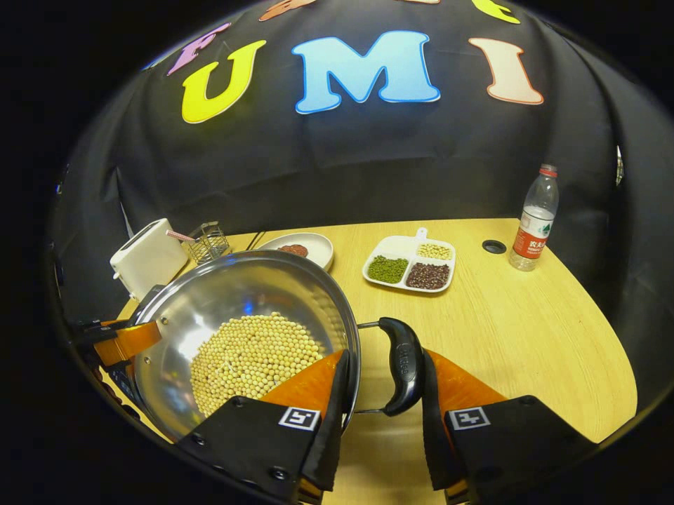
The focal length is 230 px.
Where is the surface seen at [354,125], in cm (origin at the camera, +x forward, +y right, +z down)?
(47.6, 2.5, -35.7)

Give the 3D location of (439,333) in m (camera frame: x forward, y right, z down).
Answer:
(0.271, 0.139, 0.130)

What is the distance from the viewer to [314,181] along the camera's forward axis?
58.7 centimetres

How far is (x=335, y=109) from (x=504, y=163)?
0.467 metres

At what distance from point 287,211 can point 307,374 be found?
1.996 feet

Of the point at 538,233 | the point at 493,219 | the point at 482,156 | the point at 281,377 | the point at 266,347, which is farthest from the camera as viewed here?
the point at 493,219

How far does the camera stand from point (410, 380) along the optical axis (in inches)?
3.70

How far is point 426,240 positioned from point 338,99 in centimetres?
44.8

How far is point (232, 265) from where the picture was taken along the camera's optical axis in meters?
0.258

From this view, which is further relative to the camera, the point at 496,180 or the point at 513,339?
the point at 496,180

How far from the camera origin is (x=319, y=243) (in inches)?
20.77

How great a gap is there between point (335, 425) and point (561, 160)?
774 mm

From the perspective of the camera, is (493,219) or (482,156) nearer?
(482,156)

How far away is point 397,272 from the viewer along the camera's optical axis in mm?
389

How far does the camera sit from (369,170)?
1.772ft

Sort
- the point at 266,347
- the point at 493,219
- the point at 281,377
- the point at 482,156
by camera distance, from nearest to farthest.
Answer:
1. the point at 281,377
2. the point at 266,347
3. the point at 482,156
4. the point at 493,219

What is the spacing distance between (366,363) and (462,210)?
0.511m

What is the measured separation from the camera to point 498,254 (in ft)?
1.254

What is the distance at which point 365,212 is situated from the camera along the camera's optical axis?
24.07 inches

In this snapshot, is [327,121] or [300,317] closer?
[300,317]

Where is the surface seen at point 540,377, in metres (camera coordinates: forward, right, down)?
(0.151, 0.242, 0.183)

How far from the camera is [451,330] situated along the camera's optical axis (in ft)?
0.888

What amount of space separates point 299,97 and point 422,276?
1.872ft
